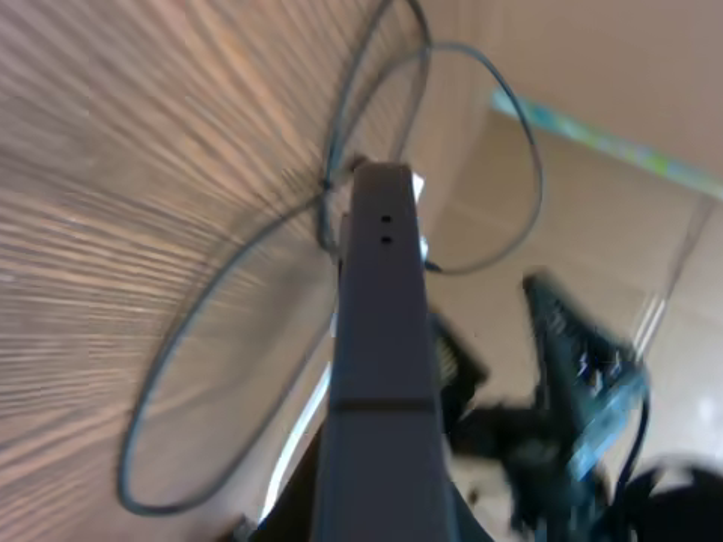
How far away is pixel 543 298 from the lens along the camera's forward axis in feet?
0.845

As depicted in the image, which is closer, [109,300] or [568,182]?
[109,300]

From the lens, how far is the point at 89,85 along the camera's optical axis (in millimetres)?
147

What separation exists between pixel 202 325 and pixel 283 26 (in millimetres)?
161

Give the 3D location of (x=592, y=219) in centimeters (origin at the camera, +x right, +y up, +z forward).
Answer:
(44.5, 10.0, 92.4)

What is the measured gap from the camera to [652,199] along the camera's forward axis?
90.7 cm

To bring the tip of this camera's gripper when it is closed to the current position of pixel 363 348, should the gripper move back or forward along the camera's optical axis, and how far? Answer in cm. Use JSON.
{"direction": "back", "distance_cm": 1.8}

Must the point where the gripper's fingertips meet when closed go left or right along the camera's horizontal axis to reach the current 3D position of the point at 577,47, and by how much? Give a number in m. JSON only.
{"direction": "right", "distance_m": 0.323}

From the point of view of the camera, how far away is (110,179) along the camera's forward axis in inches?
6.71

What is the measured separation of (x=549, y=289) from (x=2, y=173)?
23.8 centimetres

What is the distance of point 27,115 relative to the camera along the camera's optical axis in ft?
0.441

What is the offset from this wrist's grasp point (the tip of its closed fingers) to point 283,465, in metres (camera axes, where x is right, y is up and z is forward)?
(-0.101, -0.215, 0.531)

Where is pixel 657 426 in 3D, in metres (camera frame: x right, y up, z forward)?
(0.538, -0.283, 0.862)

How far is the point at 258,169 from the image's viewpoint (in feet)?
0.839

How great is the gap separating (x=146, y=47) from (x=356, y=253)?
11.6 cm

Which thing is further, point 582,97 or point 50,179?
point 582,97

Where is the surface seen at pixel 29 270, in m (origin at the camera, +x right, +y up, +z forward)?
(-0.104, 0.000, 0.156)

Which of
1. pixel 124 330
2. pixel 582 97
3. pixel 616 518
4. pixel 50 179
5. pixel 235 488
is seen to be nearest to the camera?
pixel 235 488

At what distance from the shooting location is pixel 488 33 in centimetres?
62.3

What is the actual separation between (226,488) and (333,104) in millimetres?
271

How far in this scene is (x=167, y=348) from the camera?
252 mm

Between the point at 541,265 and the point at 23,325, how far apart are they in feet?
2.936

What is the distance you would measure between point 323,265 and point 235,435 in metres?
0.160

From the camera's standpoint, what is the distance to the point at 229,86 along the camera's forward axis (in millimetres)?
205

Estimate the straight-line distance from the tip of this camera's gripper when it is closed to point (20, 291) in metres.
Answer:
0.129

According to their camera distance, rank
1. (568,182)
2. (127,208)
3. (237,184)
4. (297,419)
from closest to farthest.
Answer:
(127,208), (237,184), (297,419), (568,182)

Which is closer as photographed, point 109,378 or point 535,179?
point 109,378
